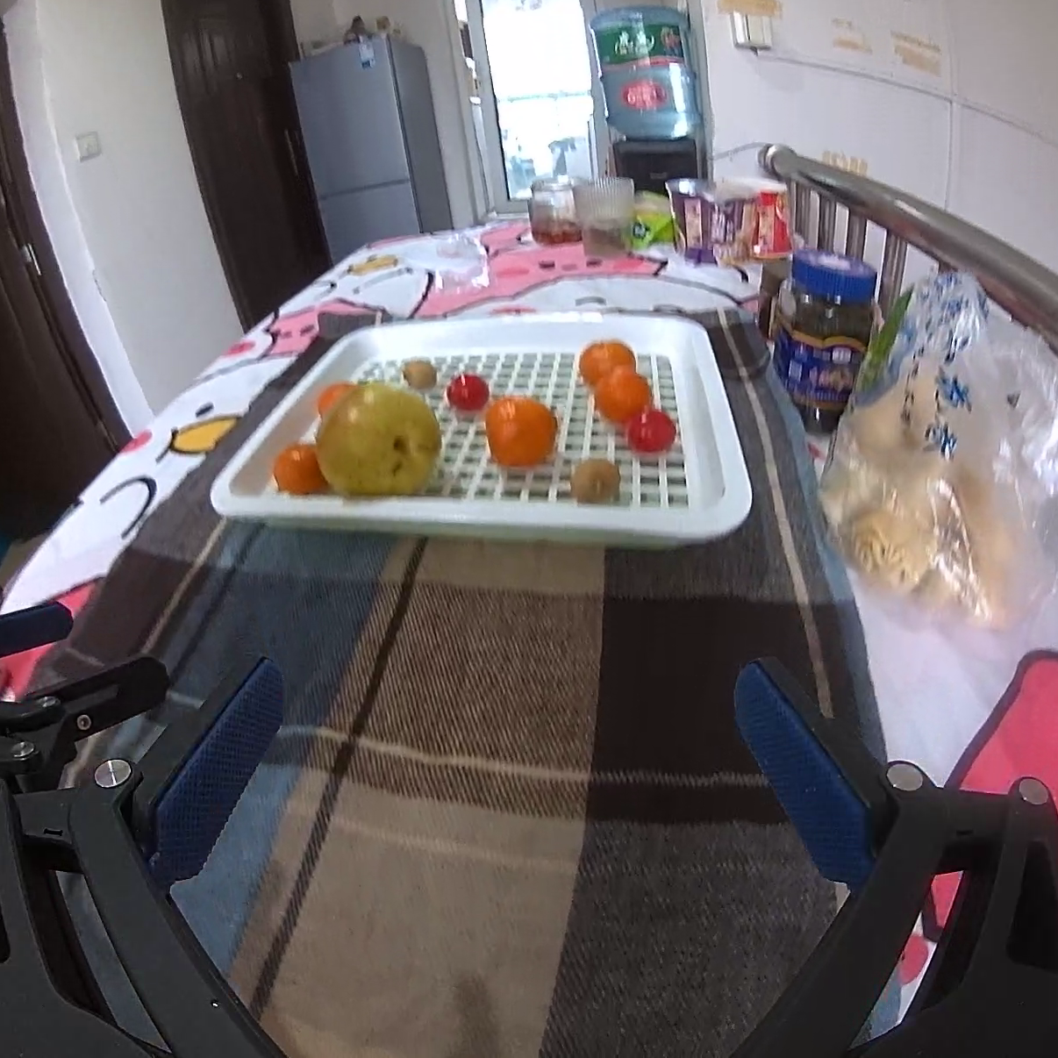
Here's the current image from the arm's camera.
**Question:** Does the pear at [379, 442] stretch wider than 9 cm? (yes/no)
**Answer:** No

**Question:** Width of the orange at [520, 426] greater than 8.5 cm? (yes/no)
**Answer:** No

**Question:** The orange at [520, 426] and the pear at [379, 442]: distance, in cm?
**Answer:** ~8.1 cm

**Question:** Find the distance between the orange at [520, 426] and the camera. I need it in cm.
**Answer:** ~30.4 cm

